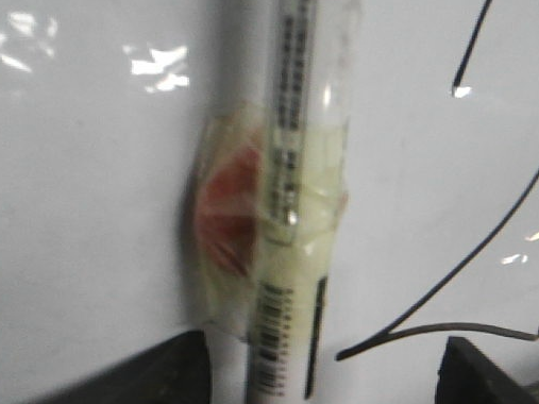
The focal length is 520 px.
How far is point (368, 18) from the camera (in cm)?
10.8
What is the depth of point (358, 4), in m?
0.106
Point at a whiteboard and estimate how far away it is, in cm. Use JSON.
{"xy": [97, 121], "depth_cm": 8.9}
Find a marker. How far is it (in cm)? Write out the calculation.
Location: (300, 203)
Opposite edges: (257, 238), (331, 244)
Size in the image = √((331 − 257)² + (244 − 238)²) = 74 px
Physical size ≈ 1.4 cm
Depth = focal length × physical size ÷ size in the image = 520 × 1.4 ÷ 74 = 9.8 cm
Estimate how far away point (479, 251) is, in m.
0.158
